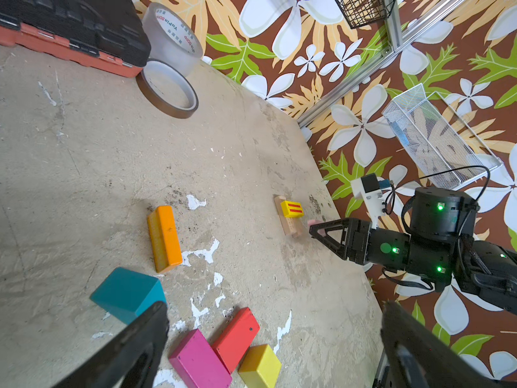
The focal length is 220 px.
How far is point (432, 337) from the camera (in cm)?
7.2
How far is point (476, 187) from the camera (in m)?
0.583
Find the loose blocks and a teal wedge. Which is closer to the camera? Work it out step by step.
Loose blocks: at (236, 337), depth ≈ 23.8 cm
Teal wedge: at (127, 294), depth ≈ 17.8 cm
Depths: 17.8 < 23.8
Answer: teal wedge
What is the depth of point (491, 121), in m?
0.573
